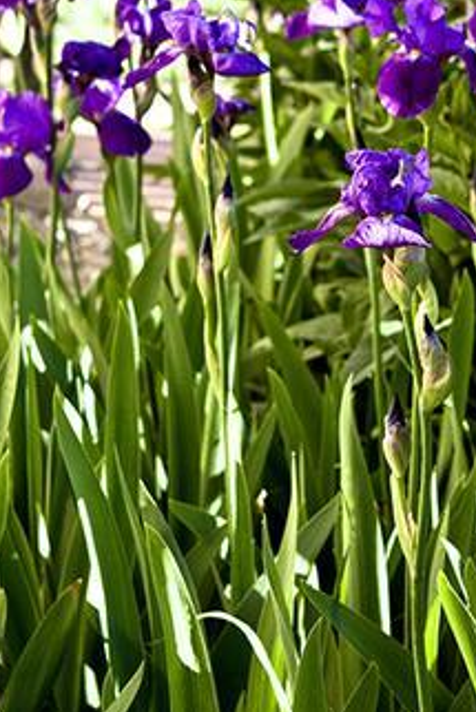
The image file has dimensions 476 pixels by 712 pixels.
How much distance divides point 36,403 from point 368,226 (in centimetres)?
80

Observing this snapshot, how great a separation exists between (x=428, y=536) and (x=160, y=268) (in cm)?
94

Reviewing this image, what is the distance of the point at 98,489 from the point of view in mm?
2055

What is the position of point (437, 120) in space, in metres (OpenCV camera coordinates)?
(0.27, -0.32, 3.03)

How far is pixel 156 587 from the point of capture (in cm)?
192

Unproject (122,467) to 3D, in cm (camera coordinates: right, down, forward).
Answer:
(-12, 11, 228)

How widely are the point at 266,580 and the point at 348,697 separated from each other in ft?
0.64

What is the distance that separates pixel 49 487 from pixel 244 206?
110 centimetres

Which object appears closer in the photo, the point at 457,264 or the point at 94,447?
the point at 94,447

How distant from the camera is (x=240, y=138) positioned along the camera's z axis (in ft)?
13.4

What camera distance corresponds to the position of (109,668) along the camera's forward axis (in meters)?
2.01

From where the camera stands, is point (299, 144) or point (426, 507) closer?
point (426, 507)

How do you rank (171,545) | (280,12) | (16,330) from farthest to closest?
1. (280,12)
2. (16,330)
3. (171,545)

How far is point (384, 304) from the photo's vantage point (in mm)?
3009

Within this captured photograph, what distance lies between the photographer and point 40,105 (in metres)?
2.49

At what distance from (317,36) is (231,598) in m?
2.41

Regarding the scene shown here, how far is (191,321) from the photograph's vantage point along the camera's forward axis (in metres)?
2.89

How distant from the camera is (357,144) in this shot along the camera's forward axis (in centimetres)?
280

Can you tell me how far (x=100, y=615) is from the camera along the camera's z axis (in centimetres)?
210

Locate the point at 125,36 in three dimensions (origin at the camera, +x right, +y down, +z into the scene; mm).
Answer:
(-137, -388, 2718)

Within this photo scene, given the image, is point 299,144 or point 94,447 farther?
point 299,144

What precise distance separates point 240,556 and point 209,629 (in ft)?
0.67

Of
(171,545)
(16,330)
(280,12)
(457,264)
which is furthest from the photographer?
(280,12)
